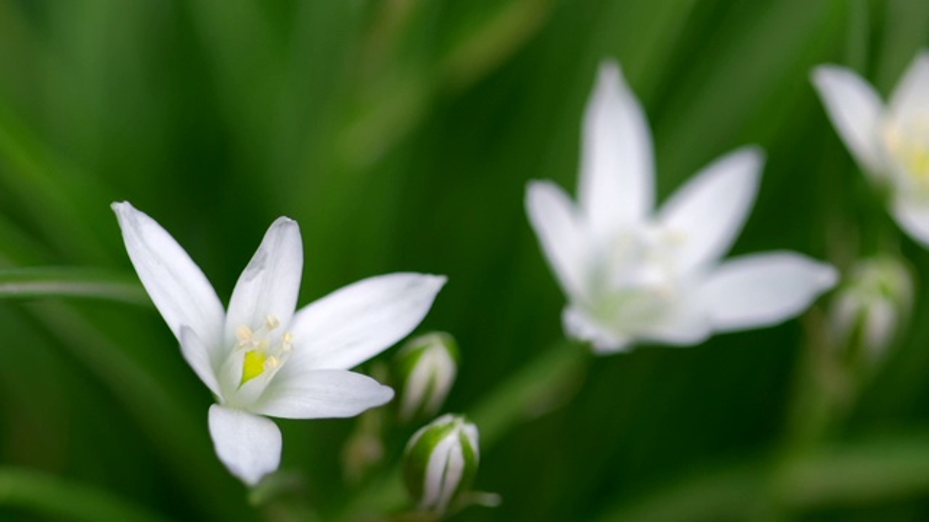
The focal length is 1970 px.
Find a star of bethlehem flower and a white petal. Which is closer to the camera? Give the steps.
Star of bethlehem flower: pixel (273, 337), depth ≈ 16.6 cm
White petal: pixel (616, 155), depth ≈ 20.3 cm
Comparison: 16.6 < 20.3
Answer: star of bethlehem flower
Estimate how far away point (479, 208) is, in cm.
23.5
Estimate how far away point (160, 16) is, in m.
0.249
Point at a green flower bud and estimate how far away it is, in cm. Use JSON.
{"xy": [871, 306], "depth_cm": 19.0}
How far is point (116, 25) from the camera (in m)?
0.233
